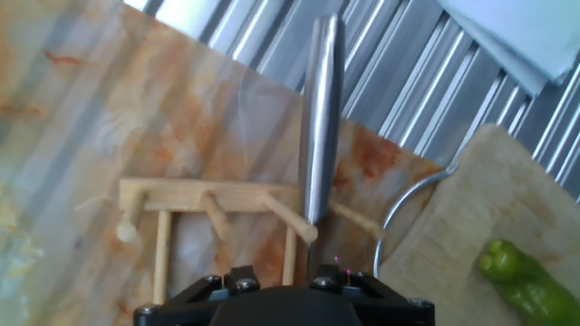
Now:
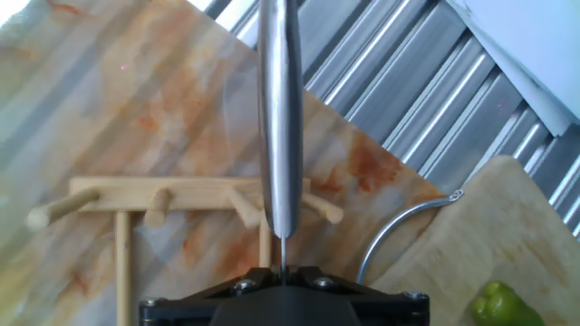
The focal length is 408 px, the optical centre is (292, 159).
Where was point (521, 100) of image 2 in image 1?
[499, 69]
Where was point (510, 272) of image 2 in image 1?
[506, 226]
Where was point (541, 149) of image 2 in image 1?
[522, 109]
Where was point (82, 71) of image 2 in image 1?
[92, 117]
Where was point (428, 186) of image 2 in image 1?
[425, 163]
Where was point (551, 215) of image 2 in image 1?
[536, 168]
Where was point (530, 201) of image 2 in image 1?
[518, 161]
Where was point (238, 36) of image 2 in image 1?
[233, 57]
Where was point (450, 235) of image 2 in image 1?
[451, 205]
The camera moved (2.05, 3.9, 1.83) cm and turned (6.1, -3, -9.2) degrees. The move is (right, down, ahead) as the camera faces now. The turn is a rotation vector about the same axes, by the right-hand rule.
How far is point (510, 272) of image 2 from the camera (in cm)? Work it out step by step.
Same point in image 1: (506, 226)
Lens distortion: small
Corrected for the turn = (506, 226) rotated by (-6.1, 3, 9.2) degrees = (523, 312)
Parallax in y = 312 - 272 = 40 px
Pixels from centre = 312 - 159 = 153 px
Depth = (focal length * move down - pixels from centre * move ahead) / parallax = (408 * 3.9 - 153 * 1.83) / 40 = (1591.2 - 279.99) / 40 = 1311.21 / 40 = 32.8 cm
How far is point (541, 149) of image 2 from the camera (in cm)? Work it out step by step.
Same point in image 1: (522, 109)
Lens distortion: small
Corrected for the turn = (522, 109) rotated by (-6.1, 3, 9.2) degrees = (552, 192)
Parallax in y = 192 - 149 = 43 px
Pixels from centre = 192 - 159 = 33 px
Depth = (focal length * move down - pixels from centre * move ahead) / parallax = (408 * 3.9 - 33 * 1.83) / 43 = (1591.2 - 60.39) / 43 = 1530.81 / 43 = 35.6 cm
